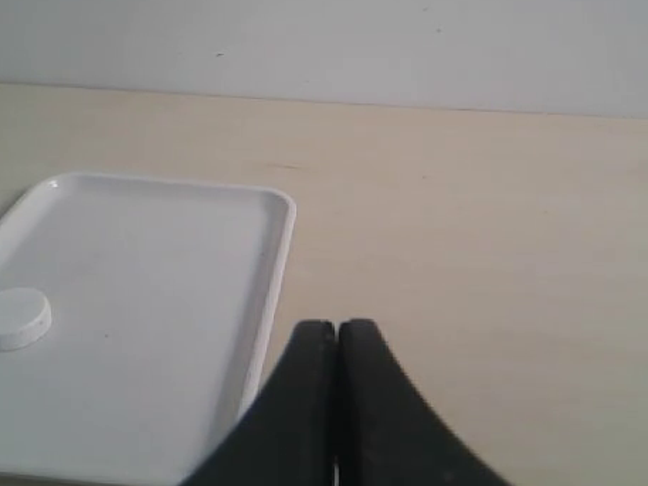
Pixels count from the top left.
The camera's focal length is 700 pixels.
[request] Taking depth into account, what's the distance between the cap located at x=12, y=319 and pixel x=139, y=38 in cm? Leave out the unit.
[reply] 36
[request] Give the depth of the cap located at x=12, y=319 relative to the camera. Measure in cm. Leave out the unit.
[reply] 39
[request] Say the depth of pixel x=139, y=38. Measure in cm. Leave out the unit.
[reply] 66
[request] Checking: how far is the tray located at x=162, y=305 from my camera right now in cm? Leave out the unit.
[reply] 42
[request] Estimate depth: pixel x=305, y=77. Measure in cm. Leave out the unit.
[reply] 68
